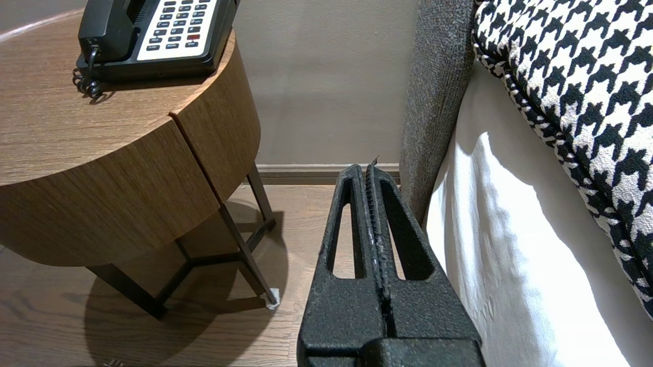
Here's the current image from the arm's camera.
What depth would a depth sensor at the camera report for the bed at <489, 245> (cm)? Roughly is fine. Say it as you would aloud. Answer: thirty-three centimetres
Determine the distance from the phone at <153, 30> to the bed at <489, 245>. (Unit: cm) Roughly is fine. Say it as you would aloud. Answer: forty-four centimetres
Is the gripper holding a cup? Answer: No, it isn't.
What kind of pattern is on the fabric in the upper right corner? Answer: It has a black-and-white houndstooth pattern.
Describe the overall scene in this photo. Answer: A black gripper points into a gap between a rounded wooden side table and what looks like a bed with white sheets. A black corded phone sits on the table, and a black-and-white patterned fabric item lies at the upper right. The floor looks like wood, and the wall behind is a plain grey-beige.
